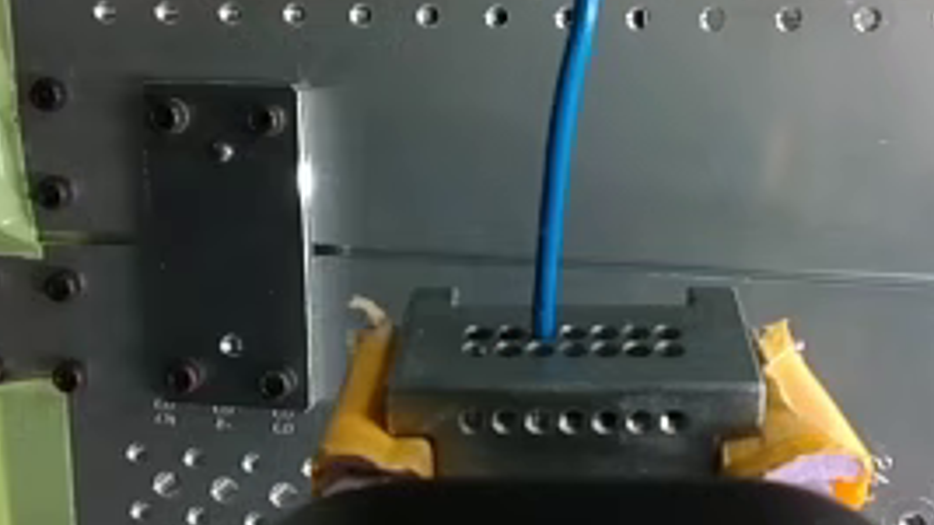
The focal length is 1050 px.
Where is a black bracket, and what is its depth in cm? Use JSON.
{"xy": [229, 243], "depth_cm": 31.8}
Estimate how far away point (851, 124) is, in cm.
28.2
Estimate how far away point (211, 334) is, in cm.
32.5
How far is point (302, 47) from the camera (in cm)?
30.6
